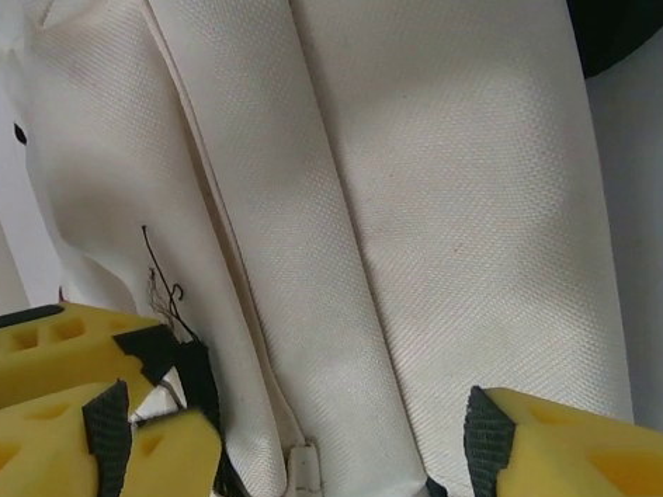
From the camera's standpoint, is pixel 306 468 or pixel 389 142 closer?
pixel 389 142

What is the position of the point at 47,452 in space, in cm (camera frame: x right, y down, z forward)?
(-3.5, 2.5, 6.6)

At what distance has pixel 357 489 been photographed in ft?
0.565

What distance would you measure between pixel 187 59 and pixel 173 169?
29 millimetres

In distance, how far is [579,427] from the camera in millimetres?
79

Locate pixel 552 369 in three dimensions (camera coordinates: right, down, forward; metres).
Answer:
(0.050, 0.027, 0.130)

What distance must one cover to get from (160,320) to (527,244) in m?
0.104

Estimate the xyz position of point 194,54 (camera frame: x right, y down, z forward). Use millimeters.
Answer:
(-32, -45, 123)

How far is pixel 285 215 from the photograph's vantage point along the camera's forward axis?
137 mm

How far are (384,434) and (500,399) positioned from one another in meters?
0.078

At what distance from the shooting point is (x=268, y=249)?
14.1 cm

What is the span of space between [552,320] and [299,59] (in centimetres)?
8.1

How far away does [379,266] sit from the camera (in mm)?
141

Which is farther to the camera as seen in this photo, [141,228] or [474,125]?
[141,228]

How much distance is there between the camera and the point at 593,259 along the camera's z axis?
0.123 meters

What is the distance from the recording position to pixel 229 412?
0.503 feet

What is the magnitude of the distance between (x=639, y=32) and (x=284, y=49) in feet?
0.272

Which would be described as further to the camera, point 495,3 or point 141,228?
point 141,228

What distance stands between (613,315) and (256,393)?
89 mm

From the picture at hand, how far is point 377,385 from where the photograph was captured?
0.500ft

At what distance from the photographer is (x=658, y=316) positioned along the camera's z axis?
15.2 cm
